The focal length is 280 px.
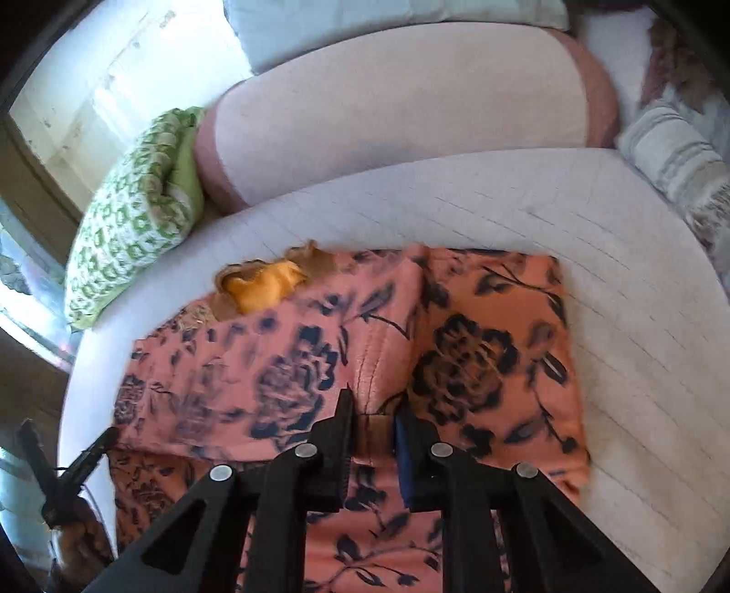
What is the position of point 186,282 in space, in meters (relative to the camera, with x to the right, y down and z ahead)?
(-0.256, -0.051, 0.331)

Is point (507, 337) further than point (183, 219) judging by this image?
No

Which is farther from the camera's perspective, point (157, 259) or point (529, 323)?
point (157, 259)

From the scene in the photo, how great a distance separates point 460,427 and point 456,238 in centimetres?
16.0

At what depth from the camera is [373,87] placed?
11.89 inches

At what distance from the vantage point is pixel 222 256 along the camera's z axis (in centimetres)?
33.3

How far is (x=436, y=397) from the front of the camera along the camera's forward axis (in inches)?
5.62

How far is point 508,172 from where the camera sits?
0.259 m

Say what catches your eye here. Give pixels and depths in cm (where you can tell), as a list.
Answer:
- pink bolster [402,114]: 32.4 cm
- pale quilted mattress [639,297]

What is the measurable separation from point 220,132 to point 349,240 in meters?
0.350

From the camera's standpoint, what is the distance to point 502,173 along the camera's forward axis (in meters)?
0.260

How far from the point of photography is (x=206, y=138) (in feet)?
1.178

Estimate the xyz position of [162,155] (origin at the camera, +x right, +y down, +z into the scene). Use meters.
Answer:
(-0.365, -0.288, 0.330)

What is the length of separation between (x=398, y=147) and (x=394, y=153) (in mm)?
11

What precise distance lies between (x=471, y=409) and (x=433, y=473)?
0.072 meters

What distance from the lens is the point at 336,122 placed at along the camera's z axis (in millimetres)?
341

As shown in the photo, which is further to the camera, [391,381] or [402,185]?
[402,185]

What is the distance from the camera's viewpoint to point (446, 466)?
0.228ft
